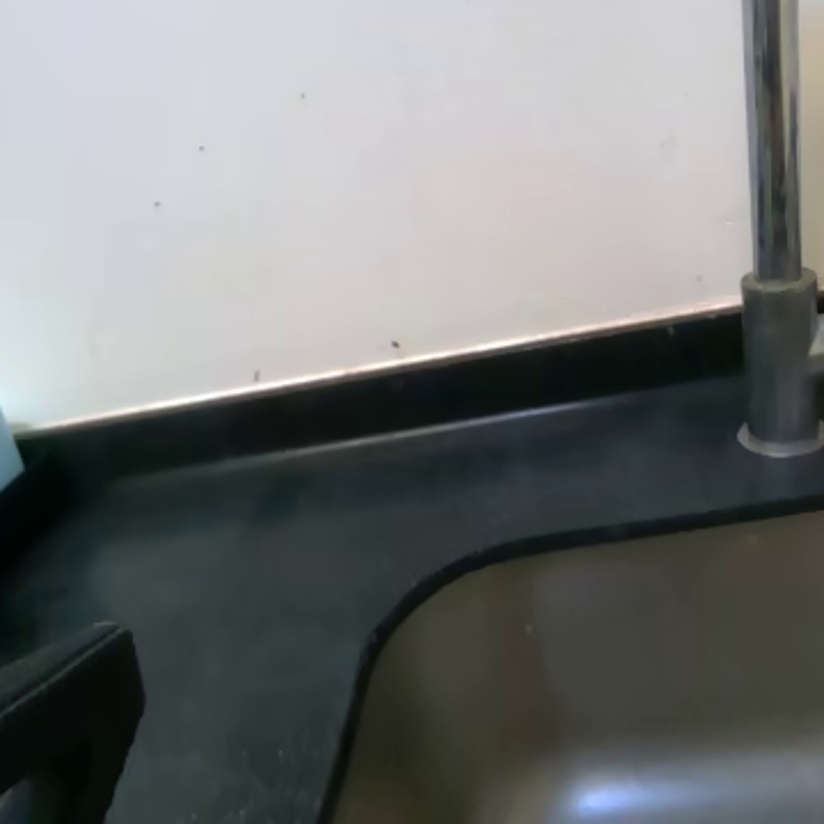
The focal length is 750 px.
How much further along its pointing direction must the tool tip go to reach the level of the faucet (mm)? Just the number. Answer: 288
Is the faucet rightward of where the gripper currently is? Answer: Yep.
